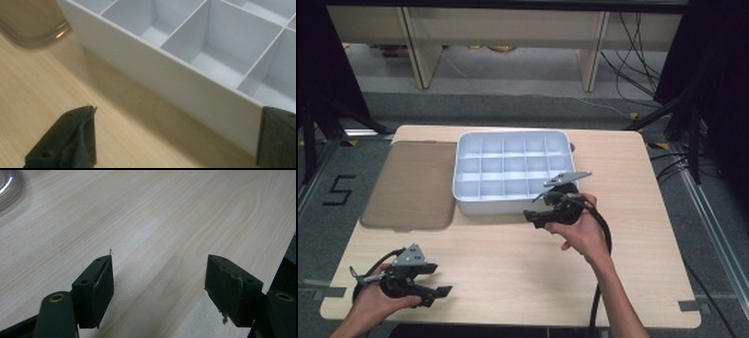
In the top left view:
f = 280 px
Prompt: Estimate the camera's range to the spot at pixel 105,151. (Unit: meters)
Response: Roughly 0.222 m

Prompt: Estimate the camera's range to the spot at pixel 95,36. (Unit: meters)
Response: Roughly 0.231 m

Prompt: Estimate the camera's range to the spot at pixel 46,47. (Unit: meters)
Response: Roughly 0.298 m

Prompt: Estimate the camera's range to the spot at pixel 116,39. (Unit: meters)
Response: Roughly 0.203 m

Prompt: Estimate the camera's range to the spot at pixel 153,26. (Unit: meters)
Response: Roughly 0.290 m

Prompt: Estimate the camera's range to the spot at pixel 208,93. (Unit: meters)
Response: Roughly 0.169 m

